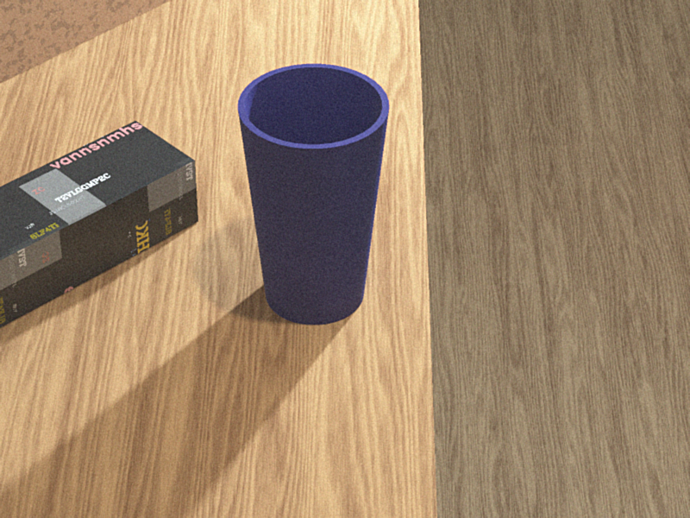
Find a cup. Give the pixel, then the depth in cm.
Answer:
[314,185], 80.6 cm

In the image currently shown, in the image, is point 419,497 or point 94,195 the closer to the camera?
point 419,497

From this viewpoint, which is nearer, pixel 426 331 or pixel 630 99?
pixel 426 331

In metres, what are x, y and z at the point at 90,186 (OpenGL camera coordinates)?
(-0.118, 0.034, -0.883)

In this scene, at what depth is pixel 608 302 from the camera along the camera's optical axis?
2337 mm

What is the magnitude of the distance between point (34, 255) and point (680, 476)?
137.1cm

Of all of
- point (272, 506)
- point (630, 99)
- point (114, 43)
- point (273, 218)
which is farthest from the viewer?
point (630, 99)

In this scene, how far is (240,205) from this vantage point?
93.4 cm

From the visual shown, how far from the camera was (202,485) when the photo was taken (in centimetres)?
78.5

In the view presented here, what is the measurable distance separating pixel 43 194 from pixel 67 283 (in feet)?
0.139

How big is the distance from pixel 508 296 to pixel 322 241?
1.532 meters

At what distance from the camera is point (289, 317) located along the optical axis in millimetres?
865

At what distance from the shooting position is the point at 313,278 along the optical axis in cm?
84.4

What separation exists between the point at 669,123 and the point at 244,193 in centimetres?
177.5

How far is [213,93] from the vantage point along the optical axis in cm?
101.1

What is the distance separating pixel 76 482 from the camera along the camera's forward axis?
30.95 inches

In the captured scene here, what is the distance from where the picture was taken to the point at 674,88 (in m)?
2.708

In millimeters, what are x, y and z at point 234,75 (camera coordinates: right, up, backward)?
(-60, 98, -1025)
